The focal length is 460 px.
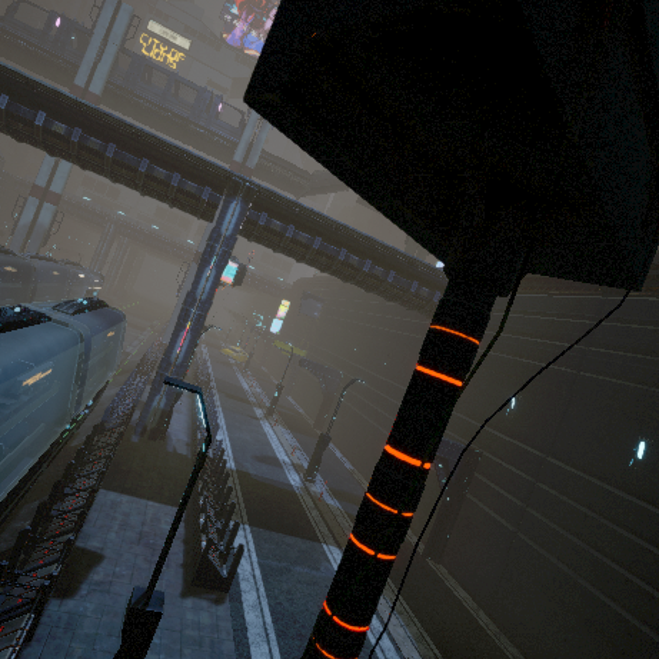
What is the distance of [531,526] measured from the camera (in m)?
15.7

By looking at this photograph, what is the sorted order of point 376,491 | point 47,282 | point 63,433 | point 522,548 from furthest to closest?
point 47,282, point 522,548, point 63,433, point 376,491

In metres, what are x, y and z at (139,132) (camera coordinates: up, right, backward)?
(8.12, -7.85, -18.63)

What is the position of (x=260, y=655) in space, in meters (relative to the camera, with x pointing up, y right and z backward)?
(-7.14, -1.52, -9.95)

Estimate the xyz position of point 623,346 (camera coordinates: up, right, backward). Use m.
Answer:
(-0.55, 9.48, -15.07)

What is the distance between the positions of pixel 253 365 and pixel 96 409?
38.1 meters

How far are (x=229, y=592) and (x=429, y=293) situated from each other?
16.1 meters

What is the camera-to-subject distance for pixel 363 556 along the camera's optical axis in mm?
2355

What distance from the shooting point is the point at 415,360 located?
27.2 meters

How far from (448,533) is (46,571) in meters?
14.9

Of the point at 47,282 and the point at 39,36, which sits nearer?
the point at 47,282

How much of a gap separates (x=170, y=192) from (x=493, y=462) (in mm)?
17319

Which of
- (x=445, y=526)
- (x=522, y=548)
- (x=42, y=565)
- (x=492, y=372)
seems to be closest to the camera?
(x=42, y=565)

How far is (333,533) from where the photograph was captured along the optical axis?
1776 centimetres

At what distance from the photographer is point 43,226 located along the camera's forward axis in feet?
125

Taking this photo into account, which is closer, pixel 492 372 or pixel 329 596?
pixel 329 596

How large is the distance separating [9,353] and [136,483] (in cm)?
615

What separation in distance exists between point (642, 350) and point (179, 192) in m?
18.1

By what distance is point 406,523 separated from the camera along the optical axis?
2.38m

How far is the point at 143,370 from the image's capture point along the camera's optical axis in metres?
30.7

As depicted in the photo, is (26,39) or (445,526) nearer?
(445,526)

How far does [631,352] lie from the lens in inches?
591

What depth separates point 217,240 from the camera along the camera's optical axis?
19.8 metres
